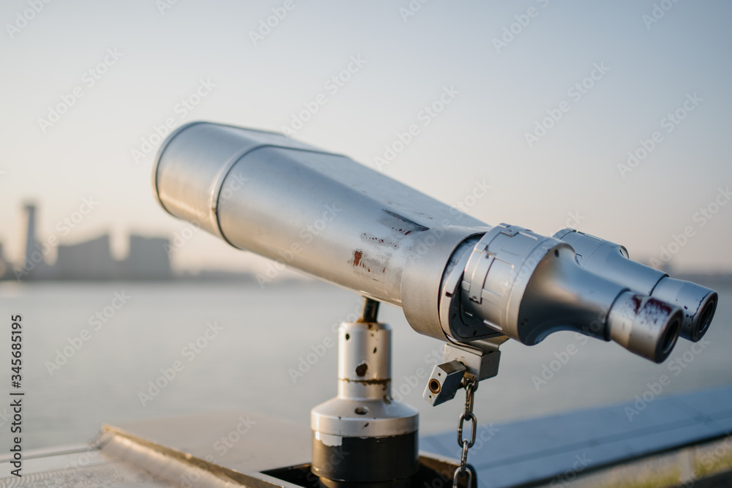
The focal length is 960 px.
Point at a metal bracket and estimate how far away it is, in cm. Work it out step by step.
Pixel: (462, 367)
Edges: (422, 396), (507, 337)
Apparent span = √((507 − 422)² + (396 − 337)²) = 103 px
Physical span ≈ 8.1 cm
Depth = focal length × physical span / apparent span = 960 × 8.1 / 103 = 75.5 cm
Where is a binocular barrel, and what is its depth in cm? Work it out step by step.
Pixel: (416, 245)
Edges: (157, 166), (702, 333)
Apparent span = √((702 − 157)² + (333 − 166)²) = 570 px
Physical span ≈ 44.5 cm
Depth = focal length × physical span / apparent span = 960 × 44.5 / 570 = 74.9 cm
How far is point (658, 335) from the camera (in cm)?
60.2
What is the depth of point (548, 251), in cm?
64.1
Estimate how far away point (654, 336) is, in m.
0.60
